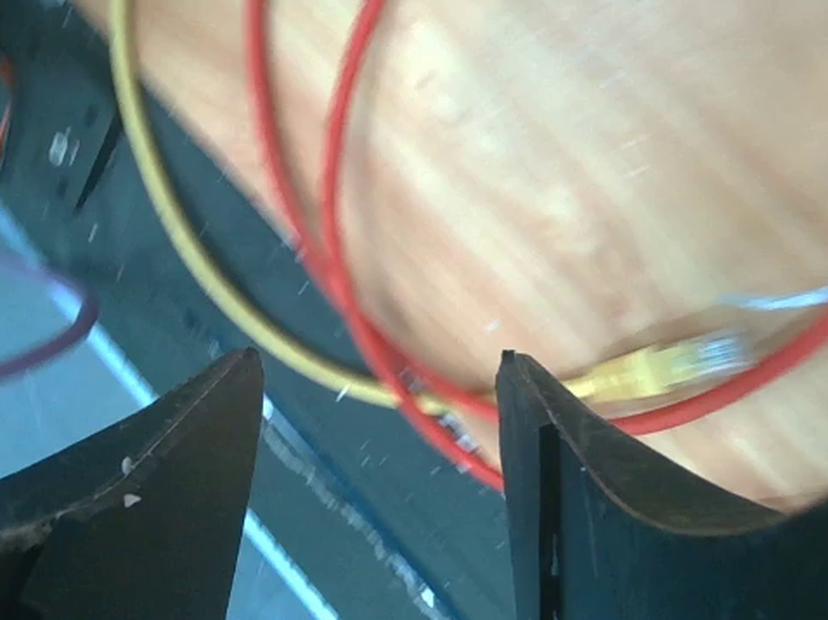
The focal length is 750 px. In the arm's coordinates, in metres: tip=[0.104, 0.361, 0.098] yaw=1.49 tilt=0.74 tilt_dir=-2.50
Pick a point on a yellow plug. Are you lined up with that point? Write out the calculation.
Yellow plug: at (643, 374)
Where the gripper would land, going straight down: (539, 252)
Offset right in the image ≈ 0.034 m
Offset up in the image ≈ -0.032 m
Image right, in the arm's axes = (cos(yaw), sin(yaw)) = (cos(1.49), sin(1.49)) = (0.081, 0.997)
Image up, in the arm's axes = (-sin(yaw), cos(yaw)) = (-0.997, 0.081)
Move = offset right · image right + offset up · image up = 0.034 · (0.081, 0.997) + (-0.032) · (-0.997, 0.081) = (0.035, 0.031) m
New position = tip + move = (0.104, 0.361) + (0.035, 0.031) = (0.139, 0.392) m
Length of the move = √(0.035² + 0.031²) = 0.047 m
Lined up (within 0.02 m)? 0.047 ≥ 0.02, so no
